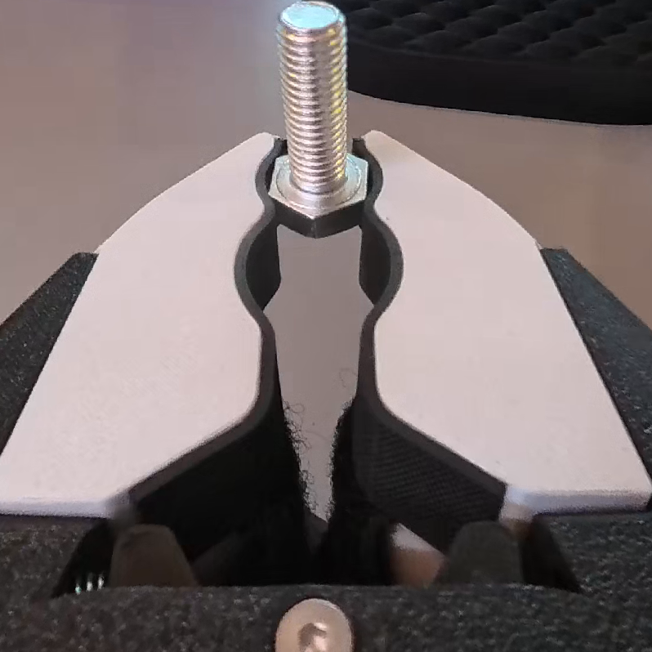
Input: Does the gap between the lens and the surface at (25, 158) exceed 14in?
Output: no
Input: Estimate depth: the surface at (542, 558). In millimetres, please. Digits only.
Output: 68
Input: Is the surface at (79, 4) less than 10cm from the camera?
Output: no
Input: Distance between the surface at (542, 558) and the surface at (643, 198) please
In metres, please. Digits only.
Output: 0.209
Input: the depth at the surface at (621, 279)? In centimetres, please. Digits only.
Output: 22.2
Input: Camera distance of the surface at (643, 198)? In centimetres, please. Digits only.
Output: 24.0
